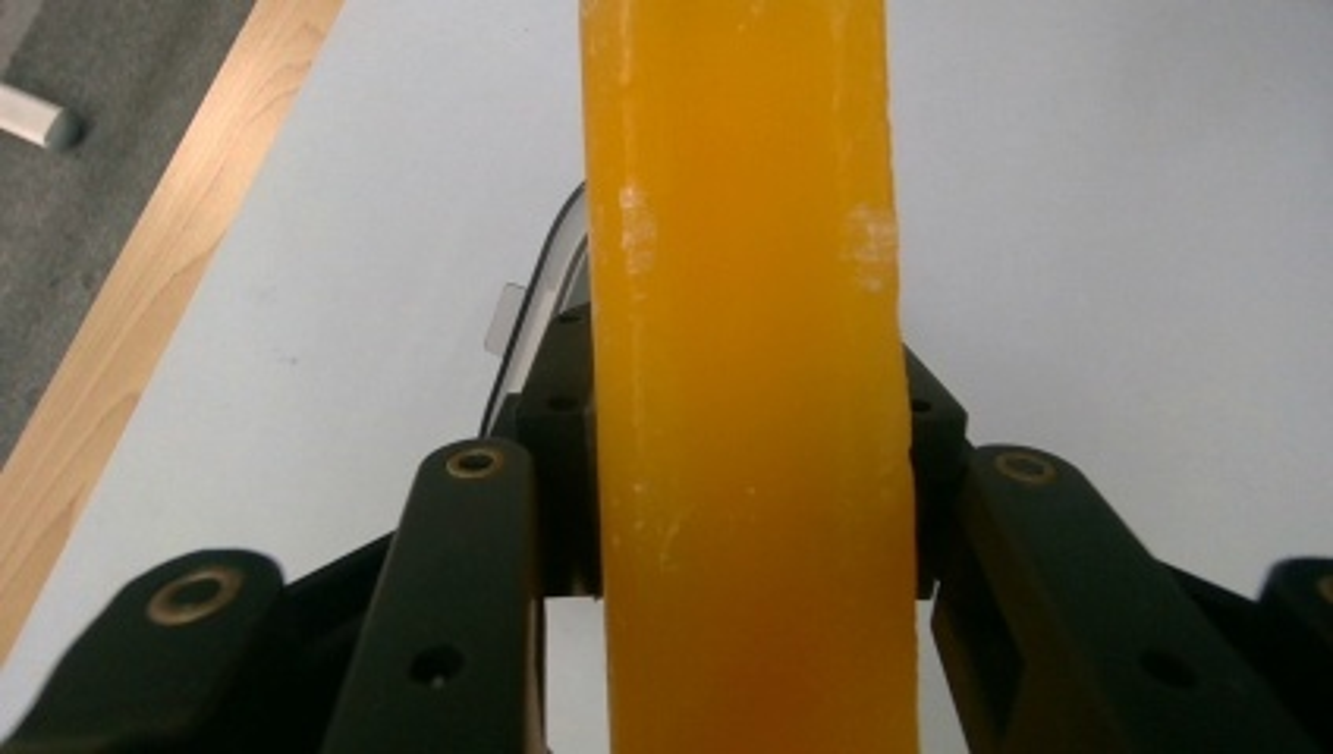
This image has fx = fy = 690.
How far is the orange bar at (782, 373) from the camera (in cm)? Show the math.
True span ≈ 3.4 cm
Edges: (599, 381), (904, 369)
Span in the image = √((904 − 599)² + (381 − 369)²) = 305 px
Distance = focal length × true span ÷ span in the image = 690 × 3.4 ÷ 305 = 7.7 cm
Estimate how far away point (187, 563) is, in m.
0.062
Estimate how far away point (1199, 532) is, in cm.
21.5
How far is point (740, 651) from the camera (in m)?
0.074
